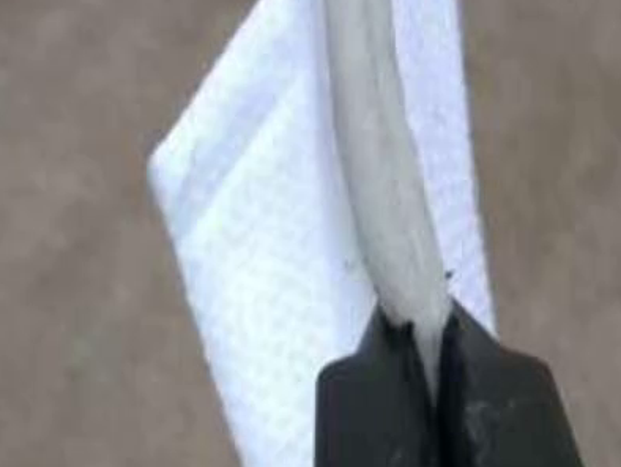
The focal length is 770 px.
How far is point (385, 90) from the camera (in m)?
0.126
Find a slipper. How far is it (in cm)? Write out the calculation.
Position in the image: (363, 93)
Opposite edges: (331, 97), (403, 87)
Apparent span = √((403 − 331)² + (97 − 87)²) = 73 px
Physical span ≈ 1.2 cm
Depth = focal length × physical span ÷ apparent span = 770 × 1.2 ÷ 73 = 12.7 cm
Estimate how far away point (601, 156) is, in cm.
77.2
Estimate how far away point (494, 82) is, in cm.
82.8
